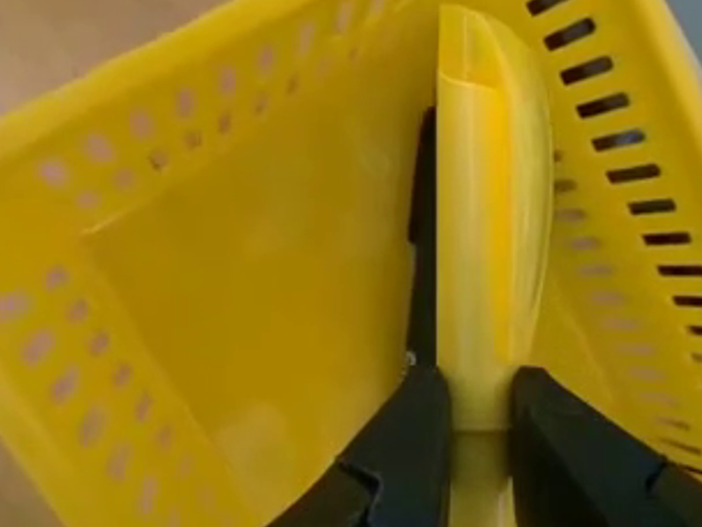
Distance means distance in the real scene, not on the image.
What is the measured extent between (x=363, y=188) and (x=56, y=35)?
0.213 feet

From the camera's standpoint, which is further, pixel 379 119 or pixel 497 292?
pixel 379 119

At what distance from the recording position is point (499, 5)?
0.429ft

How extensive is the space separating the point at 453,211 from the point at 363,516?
0.181 ft

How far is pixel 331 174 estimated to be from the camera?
15.6 cm

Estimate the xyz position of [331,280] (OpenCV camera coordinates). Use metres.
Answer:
(-0.004, 0.004, 0.158)

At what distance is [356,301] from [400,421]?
0.075 m

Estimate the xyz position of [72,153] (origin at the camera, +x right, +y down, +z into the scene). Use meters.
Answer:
(-0.038, -0.015, 0.107)

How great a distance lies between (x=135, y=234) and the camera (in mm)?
149

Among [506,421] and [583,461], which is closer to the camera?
[583,461]

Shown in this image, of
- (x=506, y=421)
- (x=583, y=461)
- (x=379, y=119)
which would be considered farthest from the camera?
(x=379, y=119)

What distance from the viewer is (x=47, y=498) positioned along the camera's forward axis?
3.93 inches

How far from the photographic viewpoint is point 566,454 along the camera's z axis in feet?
0.253

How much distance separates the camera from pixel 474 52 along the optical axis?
0.377ft

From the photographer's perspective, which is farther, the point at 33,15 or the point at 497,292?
the point at 33,15

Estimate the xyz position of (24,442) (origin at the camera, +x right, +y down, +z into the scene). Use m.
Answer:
(-0.041, 0.023, 0.098)

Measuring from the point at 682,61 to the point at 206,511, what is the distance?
11.5 cm

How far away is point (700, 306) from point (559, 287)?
0.120 ft

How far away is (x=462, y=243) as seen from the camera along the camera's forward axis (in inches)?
4.23

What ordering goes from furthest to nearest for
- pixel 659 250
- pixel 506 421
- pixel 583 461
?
1. pixel 659 250
2. pixel 506 421
3. pixel 583 461

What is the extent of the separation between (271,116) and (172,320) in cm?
4.5

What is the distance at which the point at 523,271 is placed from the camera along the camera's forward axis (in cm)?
10.8

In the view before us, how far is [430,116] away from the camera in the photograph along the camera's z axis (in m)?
0.155
